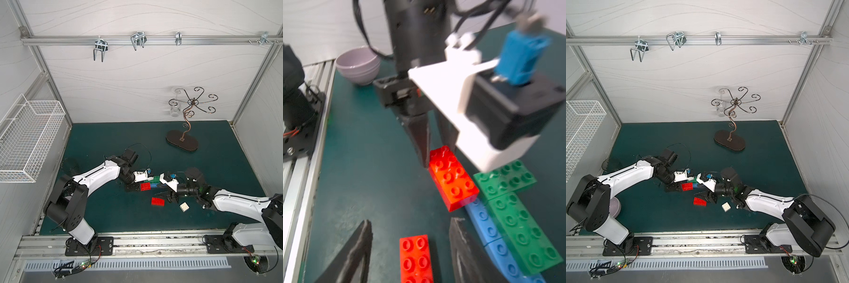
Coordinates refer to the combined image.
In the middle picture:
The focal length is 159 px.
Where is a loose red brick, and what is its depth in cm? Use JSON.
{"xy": [415, 257], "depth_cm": 17.5}
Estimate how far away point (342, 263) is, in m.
0.068
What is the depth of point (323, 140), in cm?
33.6
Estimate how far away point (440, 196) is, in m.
0.232
